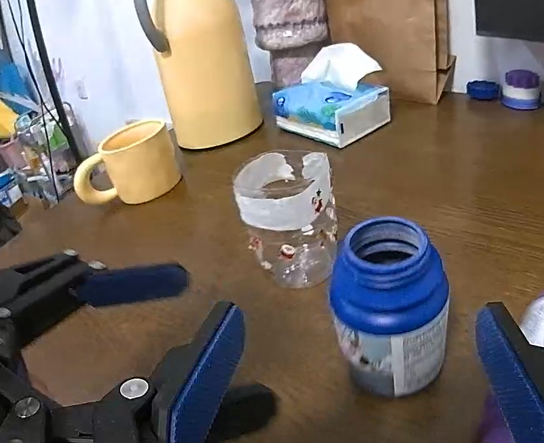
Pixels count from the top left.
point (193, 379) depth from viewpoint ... 8.6 cm
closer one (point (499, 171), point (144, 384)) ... point (144, 384)
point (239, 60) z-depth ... 55.4 cm
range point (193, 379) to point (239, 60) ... 53.9 cm
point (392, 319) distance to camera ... 17.7 cm
